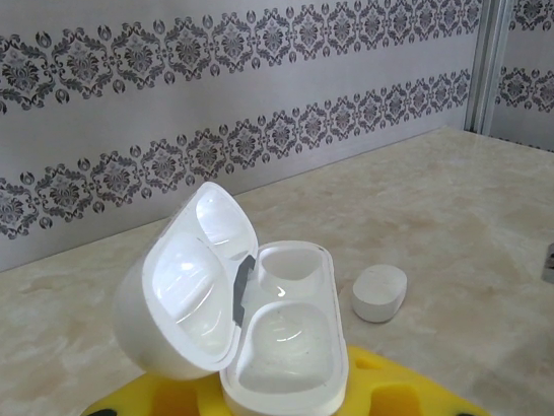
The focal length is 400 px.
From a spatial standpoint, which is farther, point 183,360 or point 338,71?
point 338,71

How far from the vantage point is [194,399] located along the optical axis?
6.9cm

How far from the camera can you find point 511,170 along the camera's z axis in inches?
23.25

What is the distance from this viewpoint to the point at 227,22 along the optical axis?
0.500 meters

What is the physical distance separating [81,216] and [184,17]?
265 millimetres

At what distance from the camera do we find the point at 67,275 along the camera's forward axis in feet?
1.440

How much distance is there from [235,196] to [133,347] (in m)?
0.520

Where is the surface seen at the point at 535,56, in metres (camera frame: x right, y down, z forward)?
(0.457, -0.268, 0.704)

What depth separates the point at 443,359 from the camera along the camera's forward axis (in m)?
0.300

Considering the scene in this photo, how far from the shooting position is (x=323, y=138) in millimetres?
641

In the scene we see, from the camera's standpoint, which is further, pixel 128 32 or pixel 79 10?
pixel 128 32

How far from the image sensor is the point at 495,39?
2.404ft

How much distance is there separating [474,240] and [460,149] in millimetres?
296

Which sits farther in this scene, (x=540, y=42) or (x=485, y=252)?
(x=540, y=42)

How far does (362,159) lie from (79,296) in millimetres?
470

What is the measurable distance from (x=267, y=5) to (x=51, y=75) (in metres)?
0.273

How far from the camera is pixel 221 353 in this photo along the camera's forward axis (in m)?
0.068

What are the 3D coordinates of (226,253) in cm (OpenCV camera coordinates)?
(-1.1, 1.0, 9.0)

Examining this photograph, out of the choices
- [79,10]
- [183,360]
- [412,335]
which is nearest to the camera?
[183,360]

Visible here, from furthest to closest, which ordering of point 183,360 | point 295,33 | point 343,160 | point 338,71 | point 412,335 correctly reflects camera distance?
point 343,160 > point 338,71 > point 295,33 > point 412,335 > point 183,360

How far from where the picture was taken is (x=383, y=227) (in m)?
0.477

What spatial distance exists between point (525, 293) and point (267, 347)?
1.208 feet

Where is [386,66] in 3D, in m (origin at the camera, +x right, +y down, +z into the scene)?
(0.179, -0.232, 0.660)
